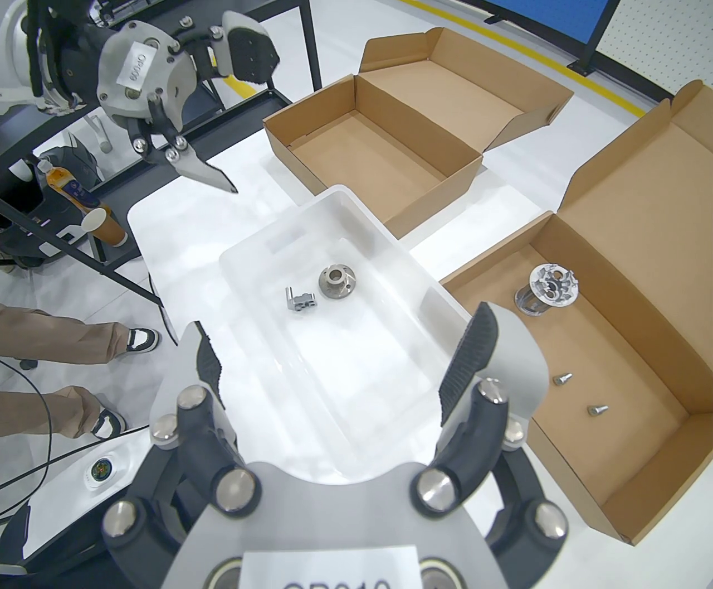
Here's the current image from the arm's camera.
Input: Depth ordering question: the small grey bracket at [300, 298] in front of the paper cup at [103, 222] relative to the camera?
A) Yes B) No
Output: A) Yes
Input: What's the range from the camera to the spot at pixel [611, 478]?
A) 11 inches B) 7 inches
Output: A) 11 inches
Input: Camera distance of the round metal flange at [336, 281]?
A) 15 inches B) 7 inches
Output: A) 15 inches
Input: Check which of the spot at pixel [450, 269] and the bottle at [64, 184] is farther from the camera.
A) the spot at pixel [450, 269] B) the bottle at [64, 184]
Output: B) the bottle at [64, 184]
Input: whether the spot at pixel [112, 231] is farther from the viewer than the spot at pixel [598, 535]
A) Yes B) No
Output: A) Yes
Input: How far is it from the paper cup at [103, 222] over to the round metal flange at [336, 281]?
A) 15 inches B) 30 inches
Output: B) 30 inches
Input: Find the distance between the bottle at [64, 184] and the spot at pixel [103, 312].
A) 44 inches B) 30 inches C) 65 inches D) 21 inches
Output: B) 30 inches
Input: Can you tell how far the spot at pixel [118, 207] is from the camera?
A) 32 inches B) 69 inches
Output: A) 32 inches
